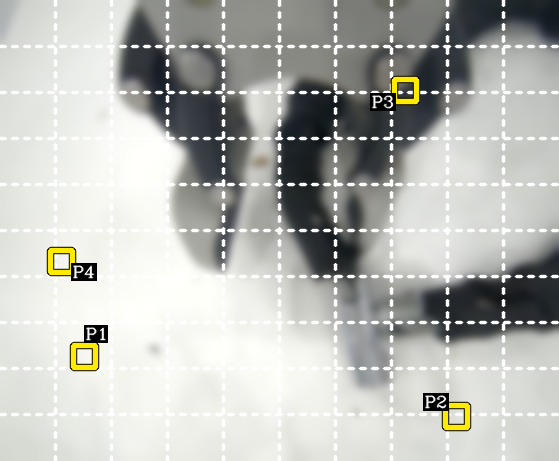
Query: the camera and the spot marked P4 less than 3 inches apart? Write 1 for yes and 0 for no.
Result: 0
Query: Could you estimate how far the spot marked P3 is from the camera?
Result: 2.4 inches
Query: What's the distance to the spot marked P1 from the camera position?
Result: 5.9 inches
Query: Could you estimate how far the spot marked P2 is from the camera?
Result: 4.0 inches
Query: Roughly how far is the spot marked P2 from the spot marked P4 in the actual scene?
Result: 9.6 inches
